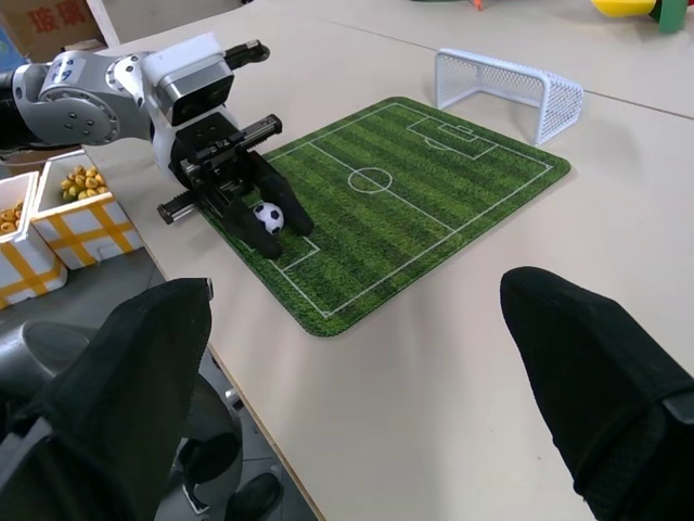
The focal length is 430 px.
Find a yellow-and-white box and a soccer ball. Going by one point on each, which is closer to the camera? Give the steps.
Yellow-and-white box: at (90, 230), depth ≈ 143.3 cm
Soccer ball: at (268, 212), depth ≈ 29.2 cm
Depths: 29.2 < 143.3
Closer to the camera: soccer ball
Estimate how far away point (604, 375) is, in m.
0.066
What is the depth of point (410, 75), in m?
0.478
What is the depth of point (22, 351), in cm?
36.7
